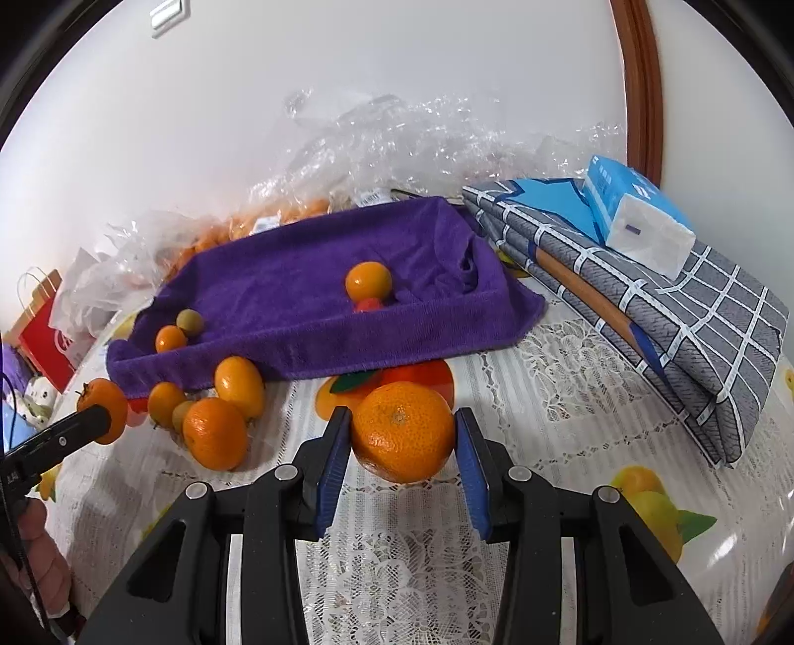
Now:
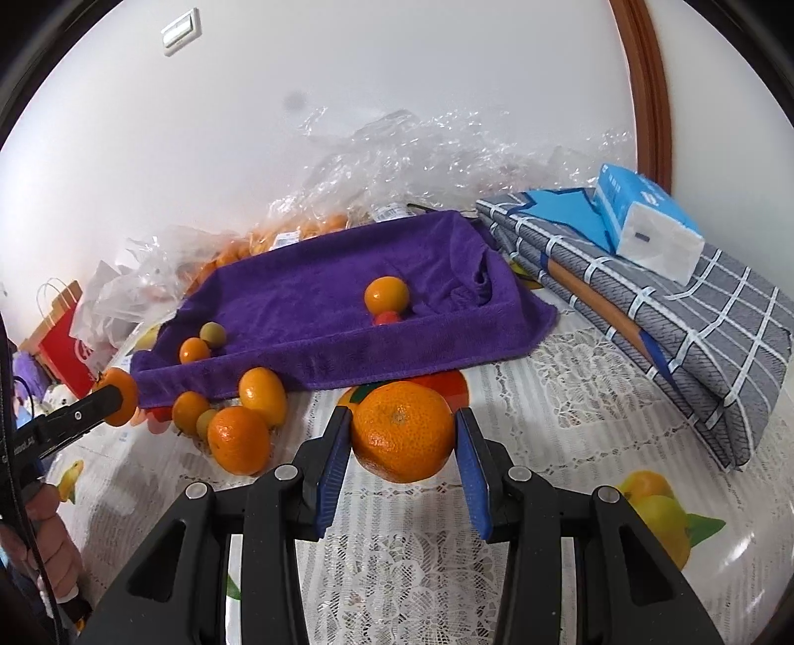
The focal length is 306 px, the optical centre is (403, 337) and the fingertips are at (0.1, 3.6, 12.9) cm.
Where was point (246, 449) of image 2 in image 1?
[222, 443]
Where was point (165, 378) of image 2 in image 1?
[141, 368]
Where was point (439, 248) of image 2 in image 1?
[424, 234]
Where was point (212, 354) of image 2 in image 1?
[188, 343]
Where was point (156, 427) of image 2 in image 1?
[132, 419]
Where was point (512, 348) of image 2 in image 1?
[499, 337]
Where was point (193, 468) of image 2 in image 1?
[170, 463]
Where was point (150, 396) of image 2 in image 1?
[127, 387]
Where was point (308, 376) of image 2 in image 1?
[287, 365]
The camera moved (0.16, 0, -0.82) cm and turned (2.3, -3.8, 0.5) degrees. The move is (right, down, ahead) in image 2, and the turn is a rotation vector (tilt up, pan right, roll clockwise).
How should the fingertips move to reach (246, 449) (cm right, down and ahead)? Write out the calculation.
In image 1: (222, 443)
Lens distortion: too large to triangulate
Estimated depth ~ 14.4 cm
Right of the camera ~ -8.6 cm
Down from the camera ~ 6.2 cm
Offset = (right, down, depth) - fingertips = (-8.6, 6.2, 14.4) - (0.1, 3.6, 12.9) = (-8.7, 2.6, 1.5) cm
Between the fingers? no
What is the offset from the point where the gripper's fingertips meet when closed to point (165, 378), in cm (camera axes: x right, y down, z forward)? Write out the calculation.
In image 1: (141, 368)
Lens distortion: too large to triangulate
Estimated depth ~ 19.9 cm
Right of the camera ~ -20.0 cm
Down from the camera ~ 3.4 cm
Offset = (right, down, depth) - fingertips = (-20.0, 3.4, 19.9) - (0.1, 3.6, 12.9) = (-20.1, -0.2, 7.0) cm
Between the fingers? no
